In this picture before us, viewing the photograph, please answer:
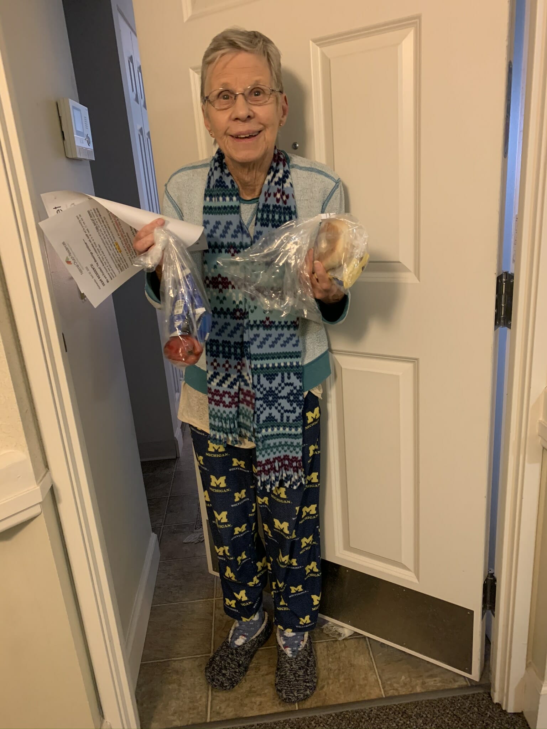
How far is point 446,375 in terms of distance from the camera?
3.73 feet

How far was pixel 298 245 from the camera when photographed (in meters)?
0.97

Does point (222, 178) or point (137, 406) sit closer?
point (222, 178)

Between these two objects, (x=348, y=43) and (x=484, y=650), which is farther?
(x=484, y=650)

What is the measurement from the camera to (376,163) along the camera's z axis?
1086 mm

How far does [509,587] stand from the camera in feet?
3.88

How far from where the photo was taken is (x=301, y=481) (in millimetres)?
1191

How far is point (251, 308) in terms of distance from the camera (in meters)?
1.08

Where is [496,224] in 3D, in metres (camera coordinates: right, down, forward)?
(0.44, -0.28, 1.00)

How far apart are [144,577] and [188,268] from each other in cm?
116

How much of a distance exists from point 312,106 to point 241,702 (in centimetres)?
147

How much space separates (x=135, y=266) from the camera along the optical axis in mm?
989

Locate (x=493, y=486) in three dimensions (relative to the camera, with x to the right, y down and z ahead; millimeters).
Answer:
(535, 297, 1237)

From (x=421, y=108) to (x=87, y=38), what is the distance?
174cm

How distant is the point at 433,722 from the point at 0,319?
52.0 inches

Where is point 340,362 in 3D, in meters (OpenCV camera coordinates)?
(0.17, -0.01, 1.26)

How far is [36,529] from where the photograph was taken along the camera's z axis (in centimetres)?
95

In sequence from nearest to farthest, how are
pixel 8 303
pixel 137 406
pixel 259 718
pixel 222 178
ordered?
pixel 8 303, pixel 222 178, pixel 259 718, pixel 137 406

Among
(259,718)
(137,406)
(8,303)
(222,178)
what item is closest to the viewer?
(8,303)

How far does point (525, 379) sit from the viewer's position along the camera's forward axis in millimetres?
1042

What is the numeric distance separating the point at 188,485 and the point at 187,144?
1600 mm

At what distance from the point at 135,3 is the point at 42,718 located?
160 centimetres

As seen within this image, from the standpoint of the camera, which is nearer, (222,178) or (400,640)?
(222,178)
